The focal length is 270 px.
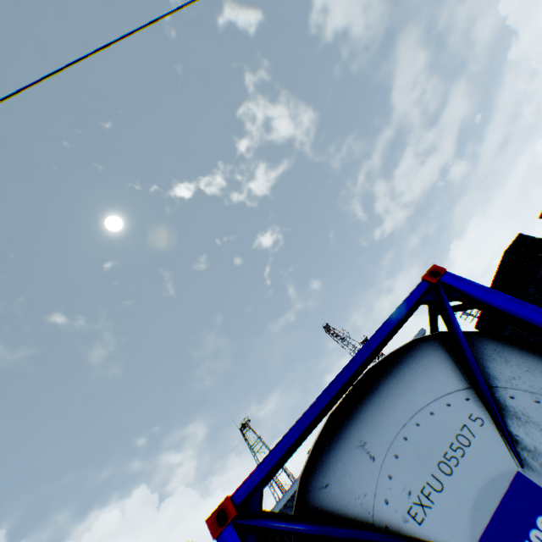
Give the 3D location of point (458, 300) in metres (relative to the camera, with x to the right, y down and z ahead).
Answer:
(1.76, 0.27, 2.55)

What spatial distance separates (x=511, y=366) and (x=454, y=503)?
112 centimetres

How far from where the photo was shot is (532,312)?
2186 mm

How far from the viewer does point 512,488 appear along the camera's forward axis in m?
1.61

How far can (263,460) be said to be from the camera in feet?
6.97

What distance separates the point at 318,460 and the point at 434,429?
0.91 meters

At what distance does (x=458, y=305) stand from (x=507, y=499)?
160 cm

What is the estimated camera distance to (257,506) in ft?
6.53

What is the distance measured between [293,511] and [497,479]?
1.42m

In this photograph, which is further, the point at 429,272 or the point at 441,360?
the point at 429,272

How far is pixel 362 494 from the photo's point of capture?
1894mm

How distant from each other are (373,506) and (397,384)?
88 cm

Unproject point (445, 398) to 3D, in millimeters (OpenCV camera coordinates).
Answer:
(1335, 977, 2078)

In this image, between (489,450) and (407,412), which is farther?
(407,412)

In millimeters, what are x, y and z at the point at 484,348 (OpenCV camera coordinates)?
(1808, 655, 2291)

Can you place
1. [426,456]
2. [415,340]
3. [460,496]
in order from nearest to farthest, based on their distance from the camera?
1. [460,496]
2. [426,456]
3. [415,340]

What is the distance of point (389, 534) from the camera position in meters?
1.67

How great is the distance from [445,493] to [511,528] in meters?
0.32

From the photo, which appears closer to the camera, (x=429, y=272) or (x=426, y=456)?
(x=426, y=456)

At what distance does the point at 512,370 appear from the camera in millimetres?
2090

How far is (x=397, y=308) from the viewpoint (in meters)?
2.59

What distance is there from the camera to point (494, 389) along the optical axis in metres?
2.01

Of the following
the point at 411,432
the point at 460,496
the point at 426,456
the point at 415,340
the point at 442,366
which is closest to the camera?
the point at 460,496
